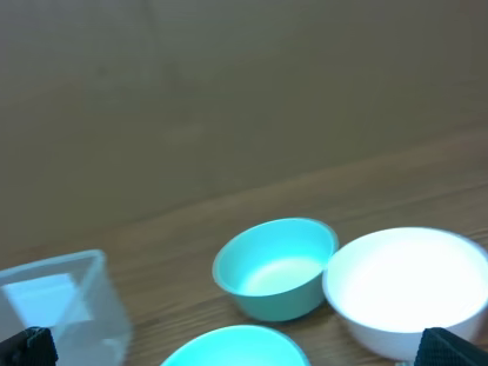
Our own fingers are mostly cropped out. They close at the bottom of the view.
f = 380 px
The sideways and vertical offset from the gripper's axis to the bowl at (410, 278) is 15 centimeters to the right and 12 centimeters down.
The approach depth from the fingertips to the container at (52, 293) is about 25 centimeters.
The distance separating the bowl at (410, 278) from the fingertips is 28 centimeters.
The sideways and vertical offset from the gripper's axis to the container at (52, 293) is 19 centimeters to the left and 17 centimeters down.
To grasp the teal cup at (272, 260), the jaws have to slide right.
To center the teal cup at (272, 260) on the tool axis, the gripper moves 4 centimeters to the right and 16 centimeters down.
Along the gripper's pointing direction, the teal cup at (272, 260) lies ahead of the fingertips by 30 centimeters.
